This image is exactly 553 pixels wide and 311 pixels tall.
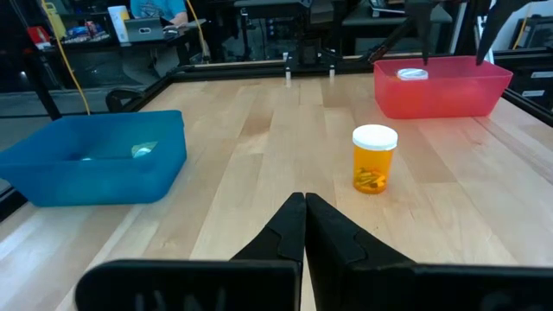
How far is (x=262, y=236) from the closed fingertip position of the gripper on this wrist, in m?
0.04

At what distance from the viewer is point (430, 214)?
0.28 meters

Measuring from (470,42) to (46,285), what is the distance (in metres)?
0.87

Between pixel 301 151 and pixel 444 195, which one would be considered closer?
pixel 444 195

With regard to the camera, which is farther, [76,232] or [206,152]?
[206,152]

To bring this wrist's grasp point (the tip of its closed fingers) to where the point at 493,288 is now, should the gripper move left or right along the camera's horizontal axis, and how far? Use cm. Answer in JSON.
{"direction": "right", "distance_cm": 1.7}

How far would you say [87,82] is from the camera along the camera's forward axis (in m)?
3.18

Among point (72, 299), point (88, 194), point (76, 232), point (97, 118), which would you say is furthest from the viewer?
point (97, 118)

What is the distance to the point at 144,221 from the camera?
300 mm

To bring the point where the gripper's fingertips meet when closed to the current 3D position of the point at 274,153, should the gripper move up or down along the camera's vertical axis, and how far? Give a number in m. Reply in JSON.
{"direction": "up", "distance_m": 0.026}

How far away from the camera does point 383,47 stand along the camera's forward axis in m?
0.70

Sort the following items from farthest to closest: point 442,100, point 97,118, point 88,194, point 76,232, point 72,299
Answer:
point 442,100 → point 97,118 → point 88,194 → point 76,232 → point 72,299

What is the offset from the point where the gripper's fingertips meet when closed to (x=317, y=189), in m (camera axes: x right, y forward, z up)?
(0.035, 0.219, -0.018)

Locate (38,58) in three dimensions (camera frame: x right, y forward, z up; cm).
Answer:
(-191.2, 219.8, 79.3)

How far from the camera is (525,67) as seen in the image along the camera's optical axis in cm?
70.3

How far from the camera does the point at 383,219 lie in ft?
0.92

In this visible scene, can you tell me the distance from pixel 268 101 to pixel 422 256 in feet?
1.40

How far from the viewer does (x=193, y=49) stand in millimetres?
2377

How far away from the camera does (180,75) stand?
769mm

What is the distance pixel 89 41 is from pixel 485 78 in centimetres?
244.1

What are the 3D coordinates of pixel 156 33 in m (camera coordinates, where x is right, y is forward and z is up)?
(-0.882, 2.004, 0.902)

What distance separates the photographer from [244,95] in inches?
24.76

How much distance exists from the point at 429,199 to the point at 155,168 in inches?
11.92

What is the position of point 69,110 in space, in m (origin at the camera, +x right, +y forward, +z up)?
(-2.259, 2.984, 0.517)

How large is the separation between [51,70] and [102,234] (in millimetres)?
3846

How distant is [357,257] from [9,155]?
1.371 ft
